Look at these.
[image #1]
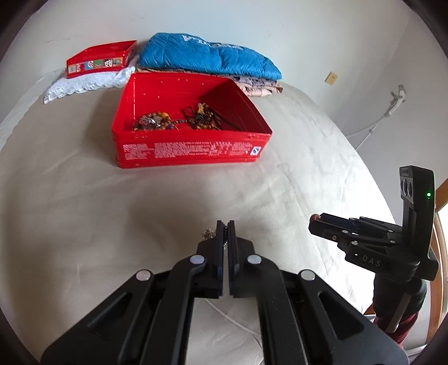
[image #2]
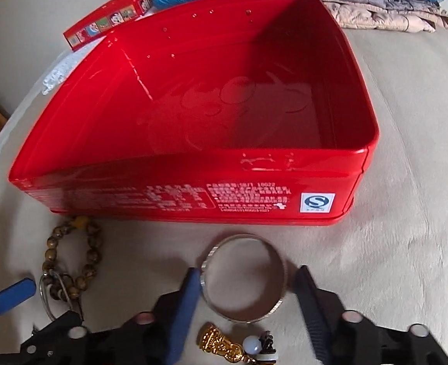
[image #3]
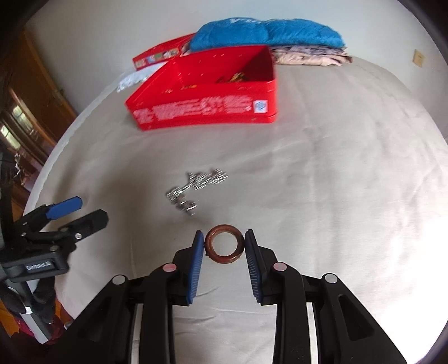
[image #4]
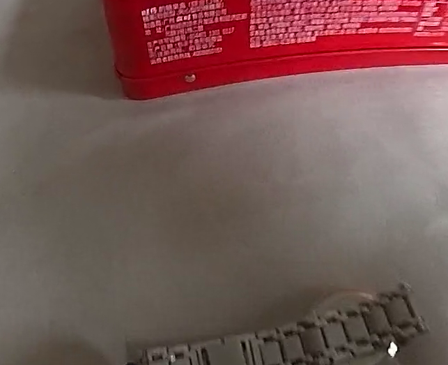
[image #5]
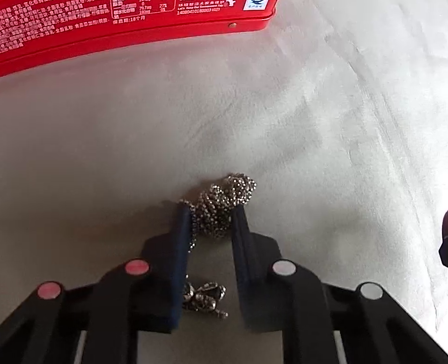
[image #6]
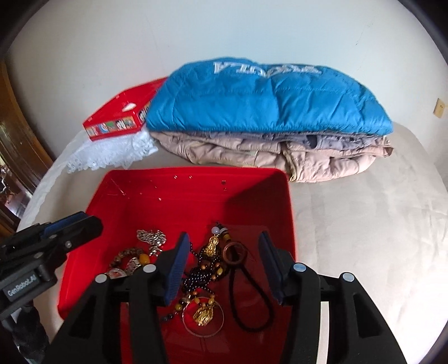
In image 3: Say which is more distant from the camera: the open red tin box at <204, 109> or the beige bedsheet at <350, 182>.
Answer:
open red tin box
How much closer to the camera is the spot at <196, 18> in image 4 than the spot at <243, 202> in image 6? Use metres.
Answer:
0.061
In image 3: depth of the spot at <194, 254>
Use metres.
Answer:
0.092
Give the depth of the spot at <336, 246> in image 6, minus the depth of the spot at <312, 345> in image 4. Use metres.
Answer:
0.053
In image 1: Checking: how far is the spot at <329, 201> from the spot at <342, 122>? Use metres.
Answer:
1.340
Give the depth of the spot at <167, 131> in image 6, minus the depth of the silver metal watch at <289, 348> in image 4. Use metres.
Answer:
0.183
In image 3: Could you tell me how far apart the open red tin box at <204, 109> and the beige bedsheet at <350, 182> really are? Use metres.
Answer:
0.219
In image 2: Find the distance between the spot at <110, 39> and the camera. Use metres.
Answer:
0.243
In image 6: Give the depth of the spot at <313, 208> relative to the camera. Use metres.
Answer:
0.216
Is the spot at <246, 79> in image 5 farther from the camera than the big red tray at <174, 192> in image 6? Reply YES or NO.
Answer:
NO
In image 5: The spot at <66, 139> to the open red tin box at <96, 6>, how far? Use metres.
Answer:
0.068
